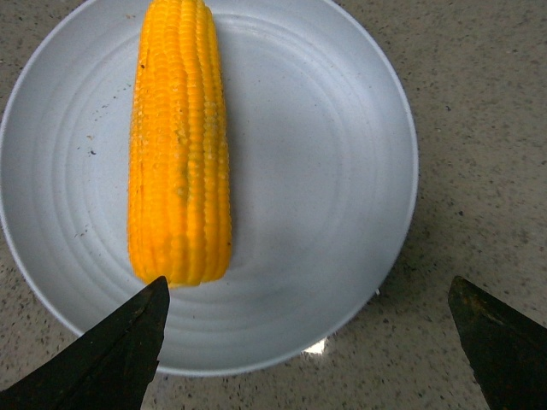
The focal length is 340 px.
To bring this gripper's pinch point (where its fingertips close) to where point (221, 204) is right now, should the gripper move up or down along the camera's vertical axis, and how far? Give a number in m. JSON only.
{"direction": "up", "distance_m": 0.025}

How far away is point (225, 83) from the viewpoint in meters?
0.209

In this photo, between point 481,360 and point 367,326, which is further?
point 367,326

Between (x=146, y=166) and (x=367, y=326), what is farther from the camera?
(x=367, y=326)

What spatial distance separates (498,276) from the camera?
0.203m

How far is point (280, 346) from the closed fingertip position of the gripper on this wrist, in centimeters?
8.2

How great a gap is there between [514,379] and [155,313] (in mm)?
88

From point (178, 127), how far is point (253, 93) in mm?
68

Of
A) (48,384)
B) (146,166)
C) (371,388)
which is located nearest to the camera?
(48,384)

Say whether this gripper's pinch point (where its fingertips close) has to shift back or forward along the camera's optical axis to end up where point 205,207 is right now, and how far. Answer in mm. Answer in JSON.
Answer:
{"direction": "forward", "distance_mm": 58}

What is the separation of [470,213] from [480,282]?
0.042 meters

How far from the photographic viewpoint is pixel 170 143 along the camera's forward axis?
0.158m

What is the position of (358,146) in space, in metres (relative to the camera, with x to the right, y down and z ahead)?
(0.050, -0.037, 0.201)

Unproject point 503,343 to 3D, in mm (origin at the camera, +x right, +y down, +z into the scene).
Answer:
(54, 32, 80)

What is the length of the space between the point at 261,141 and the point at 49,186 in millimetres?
123

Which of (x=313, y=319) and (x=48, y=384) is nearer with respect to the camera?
(x=48, y=384)

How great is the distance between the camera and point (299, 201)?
20.0 centimetres

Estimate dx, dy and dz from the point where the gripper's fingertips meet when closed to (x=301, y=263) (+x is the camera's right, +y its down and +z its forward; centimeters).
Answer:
(0.8, 0.8, 9.4)

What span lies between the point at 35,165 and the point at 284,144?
0.141 metres

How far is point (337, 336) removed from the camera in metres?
0.197

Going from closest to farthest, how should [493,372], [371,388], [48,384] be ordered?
[48,384] < [493,372] < [371,388]

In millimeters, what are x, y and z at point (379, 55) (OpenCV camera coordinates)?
(58, -85, 187)

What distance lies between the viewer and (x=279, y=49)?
0.689 feet

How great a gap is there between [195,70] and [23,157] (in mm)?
107

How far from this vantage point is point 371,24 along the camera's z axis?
0.734 ft

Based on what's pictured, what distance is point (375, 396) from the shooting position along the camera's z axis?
0.193 m

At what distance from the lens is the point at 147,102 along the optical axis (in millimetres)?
162
